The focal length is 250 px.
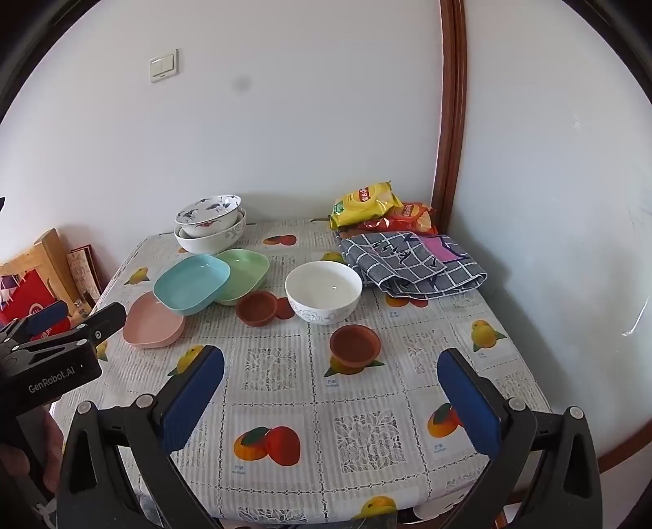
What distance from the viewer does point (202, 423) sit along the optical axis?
0.857 ft

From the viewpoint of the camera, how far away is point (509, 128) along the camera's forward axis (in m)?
0.401

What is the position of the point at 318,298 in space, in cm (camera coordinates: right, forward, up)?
(-2.1, 43.0, -3.5)

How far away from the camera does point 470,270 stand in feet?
1.468

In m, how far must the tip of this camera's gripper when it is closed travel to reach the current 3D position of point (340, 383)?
0.223

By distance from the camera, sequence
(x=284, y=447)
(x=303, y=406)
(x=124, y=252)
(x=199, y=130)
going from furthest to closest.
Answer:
1. (x=124, y=252)
2. (x=199, y=130)
3. (x=303, y=406)
4. (x=284, y=447)

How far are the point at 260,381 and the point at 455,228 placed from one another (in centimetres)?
70.1

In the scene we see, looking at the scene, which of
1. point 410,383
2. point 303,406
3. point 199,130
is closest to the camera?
point 303,406

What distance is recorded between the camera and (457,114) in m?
0.545

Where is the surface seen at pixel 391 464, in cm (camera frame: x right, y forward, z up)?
(7.2, 23.0, -22.1)

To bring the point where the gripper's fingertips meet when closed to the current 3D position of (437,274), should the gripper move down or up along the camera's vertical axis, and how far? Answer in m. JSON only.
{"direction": "up", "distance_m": 0.043}

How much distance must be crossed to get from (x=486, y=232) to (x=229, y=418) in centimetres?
69.8

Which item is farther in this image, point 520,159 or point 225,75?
point 225,75

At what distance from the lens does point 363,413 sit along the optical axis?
11.32 inches

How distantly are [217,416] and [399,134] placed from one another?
780 mm

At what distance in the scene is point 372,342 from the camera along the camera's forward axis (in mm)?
351

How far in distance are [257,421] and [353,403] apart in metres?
0.128

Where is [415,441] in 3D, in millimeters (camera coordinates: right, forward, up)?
(105, 251, -204)

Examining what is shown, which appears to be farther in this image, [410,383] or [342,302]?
[342,302]

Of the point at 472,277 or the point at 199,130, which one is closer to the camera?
the point at 472,277

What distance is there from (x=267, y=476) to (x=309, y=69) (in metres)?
0.819

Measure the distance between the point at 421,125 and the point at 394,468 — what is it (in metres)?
0.802

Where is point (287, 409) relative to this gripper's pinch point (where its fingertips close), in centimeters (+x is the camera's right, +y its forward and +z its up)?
(-5.7, 16.0, -13.5)

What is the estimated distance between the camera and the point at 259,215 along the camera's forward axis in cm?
71.0

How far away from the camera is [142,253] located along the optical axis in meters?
0.585

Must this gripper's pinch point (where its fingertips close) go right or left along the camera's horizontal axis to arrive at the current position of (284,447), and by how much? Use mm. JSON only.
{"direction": "left", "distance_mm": 57}

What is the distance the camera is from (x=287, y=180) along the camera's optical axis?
26.21 inches
